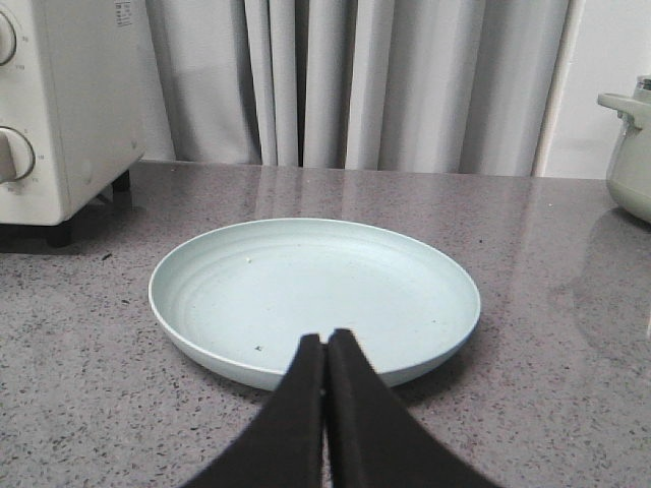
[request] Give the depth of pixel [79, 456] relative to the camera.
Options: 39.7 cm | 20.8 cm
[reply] 20.8 cm
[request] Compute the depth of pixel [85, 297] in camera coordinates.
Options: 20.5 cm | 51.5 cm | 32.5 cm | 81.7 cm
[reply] 32.5 cm
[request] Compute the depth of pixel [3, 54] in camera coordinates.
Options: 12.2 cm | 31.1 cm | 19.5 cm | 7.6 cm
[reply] 31.1 cm
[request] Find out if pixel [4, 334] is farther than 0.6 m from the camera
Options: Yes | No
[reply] No
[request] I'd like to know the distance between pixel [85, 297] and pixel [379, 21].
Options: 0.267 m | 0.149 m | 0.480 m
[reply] 0.480 m
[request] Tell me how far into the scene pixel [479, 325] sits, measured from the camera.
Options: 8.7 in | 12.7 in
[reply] 12.7 in
